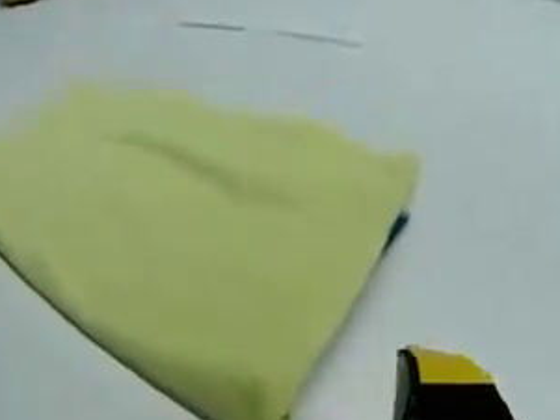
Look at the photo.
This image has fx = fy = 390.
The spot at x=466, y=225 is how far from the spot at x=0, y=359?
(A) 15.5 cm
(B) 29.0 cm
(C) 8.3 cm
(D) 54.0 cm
B
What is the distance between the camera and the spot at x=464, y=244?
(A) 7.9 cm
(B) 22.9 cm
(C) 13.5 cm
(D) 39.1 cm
B
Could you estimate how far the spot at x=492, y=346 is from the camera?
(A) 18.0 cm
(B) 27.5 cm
A
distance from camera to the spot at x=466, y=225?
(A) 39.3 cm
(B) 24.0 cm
B
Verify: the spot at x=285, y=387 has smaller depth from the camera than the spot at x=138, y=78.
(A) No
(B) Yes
B
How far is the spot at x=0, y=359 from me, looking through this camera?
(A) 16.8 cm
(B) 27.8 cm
A
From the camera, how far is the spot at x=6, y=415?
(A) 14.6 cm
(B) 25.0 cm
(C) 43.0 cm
A
